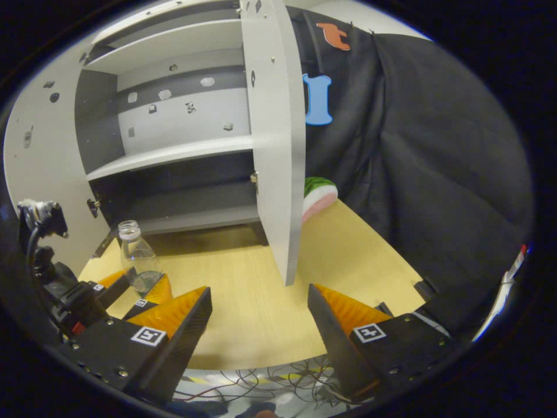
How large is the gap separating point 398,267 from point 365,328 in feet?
1.633

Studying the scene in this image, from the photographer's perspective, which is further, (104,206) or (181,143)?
(181,143)

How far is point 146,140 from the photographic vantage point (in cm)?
50.9

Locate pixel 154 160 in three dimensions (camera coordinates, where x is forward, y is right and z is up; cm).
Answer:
(34.2, -27.9, 13.0)

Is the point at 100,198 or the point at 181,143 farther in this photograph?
the point at 181,143

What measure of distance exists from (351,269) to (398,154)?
74.2 centimetres

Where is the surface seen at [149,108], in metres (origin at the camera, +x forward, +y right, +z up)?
(0.453, -0.449, 0.423)

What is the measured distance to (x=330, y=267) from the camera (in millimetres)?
460

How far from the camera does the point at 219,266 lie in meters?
0.458

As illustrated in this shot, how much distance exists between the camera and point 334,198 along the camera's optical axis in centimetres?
69.8

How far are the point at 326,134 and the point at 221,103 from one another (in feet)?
1.598

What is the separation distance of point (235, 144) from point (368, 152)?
780 millimetres

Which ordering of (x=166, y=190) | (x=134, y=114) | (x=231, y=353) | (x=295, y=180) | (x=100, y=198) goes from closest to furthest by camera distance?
1. (x=295, y=180)
2. (x=231, y=353)
3. (x=100, y=198)
4. (x=134, y=114)
5. (x=166, y=190)

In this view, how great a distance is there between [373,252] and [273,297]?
335 millimetres

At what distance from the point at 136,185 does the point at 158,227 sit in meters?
0.329

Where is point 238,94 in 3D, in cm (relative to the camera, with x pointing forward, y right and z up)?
(54.6, -12.9, 47.5)

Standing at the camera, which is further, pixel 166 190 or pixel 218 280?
pixel 166 190

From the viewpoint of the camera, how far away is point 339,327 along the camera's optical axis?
0.081 m

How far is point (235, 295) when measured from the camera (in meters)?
0.377

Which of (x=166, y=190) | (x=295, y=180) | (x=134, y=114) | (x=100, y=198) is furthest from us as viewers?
(x=166, y=190)

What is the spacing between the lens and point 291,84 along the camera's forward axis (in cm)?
13.7

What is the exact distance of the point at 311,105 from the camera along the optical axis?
689 millimetres

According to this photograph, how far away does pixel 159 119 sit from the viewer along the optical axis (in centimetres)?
49.3
